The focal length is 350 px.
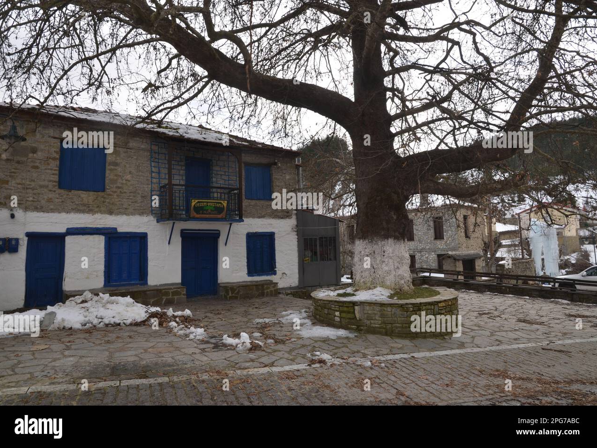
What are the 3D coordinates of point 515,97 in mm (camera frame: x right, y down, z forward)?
(3898, -2263, 6242)

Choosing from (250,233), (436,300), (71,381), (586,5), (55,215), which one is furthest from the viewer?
(250,233)

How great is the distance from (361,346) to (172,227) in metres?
8.04

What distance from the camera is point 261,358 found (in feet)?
17.9

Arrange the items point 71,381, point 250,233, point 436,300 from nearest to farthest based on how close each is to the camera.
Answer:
1. point 71,381
2. point 436,300
3. point 250,233

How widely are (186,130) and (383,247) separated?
9.34m

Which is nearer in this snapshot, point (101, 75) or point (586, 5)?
point (586, 5)

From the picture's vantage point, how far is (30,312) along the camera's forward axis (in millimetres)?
8178

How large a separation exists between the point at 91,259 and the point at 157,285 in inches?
82.7

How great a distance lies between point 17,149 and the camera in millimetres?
9594

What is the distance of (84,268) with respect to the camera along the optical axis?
34.0 ft

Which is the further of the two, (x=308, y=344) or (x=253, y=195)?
(x=253, y=195)

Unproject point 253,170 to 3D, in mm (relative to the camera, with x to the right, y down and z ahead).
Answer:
(-1812, -2163, 13985)

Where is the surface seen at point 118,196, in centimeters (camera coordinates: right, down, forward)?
(-576, -87, 1108)

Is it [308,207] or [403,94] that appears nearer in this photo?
[403,94]

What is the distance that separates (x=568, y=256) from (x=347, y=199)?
3643 centimetres

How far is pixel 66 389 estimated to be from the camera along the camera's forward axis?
397cm

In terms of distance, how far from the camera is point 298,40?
7.72 metres

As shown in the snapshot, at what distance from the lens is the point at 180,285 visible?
38.6ft

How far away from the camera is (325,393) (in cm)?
415

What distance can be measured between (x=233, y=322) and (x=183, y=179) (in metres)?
6.26

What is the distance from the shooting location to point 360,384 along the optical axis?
447 centimetres

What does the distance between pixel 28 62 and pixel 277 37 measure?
4.93 m
